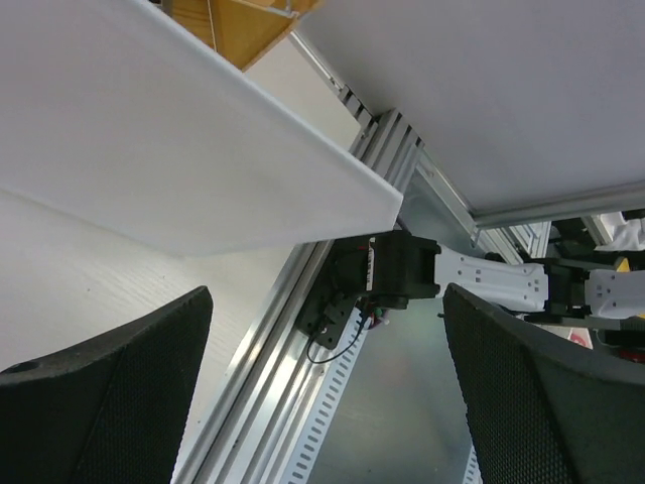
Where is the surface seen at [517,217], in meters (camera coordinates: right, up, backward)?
(0.352, 0.049, -0.731)

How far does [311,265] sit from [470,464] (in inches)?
19.68

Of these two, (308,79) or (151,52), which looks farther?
(308,79)

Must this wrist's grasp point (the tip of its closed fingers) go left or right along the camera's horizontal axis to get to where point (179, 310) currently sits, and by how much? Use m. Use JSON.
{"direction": "left", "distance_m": 0.043}

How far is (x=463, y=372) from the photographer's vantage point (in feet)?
0.41

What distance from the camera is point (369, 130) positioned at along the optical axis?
0.65m

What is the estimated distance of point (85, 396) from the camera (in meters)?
0.07

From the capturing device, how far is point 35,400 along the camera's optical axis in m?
0.06

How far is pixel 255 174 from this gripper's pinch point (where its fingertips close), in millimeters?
67

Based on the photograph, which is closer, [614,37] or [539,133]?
[614,37]

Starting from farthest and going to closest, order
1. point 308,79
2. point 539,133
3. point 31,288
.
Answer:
1. point 539,133
2. point 308,79
3. point 31,288

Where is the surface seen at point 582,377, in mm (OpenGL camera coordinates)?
(43, -23, -66)

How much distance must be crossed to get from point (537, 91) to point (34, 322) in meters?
0.64

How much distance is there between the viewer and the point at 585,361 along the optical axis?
0.08m

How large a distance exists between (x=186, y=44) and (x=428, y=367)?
638 millimetres

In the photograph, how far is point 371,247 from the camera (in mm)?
452

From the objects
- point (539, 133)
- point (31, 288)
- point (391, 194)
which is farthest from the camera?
point (539, 133)

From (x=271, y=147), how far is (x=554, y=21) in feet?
1.59

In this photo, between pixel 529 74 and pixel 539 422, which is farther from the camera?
pixel 529 74

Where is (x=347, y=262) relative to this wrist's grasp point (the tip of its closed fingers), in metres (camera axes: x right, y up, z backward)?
(0.026, -0.005, -0.348)

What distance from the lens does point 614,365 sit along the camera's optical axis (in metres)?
0.07

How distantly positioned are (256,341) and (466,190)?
512 millimetres

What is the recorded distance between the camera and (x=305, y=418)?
1.600 feet

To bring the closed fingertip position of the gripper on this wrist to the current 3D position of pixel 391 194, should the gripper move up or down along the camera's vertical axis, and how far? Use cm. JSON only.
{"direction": "up", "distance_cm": 4.0}

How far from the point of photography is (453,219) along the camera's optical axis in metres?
0.75

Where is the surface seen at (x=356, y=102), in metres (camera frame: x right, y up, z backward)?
(0.045, 0.227, -0.633)

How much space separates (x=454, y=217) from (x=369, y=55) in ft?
1.09
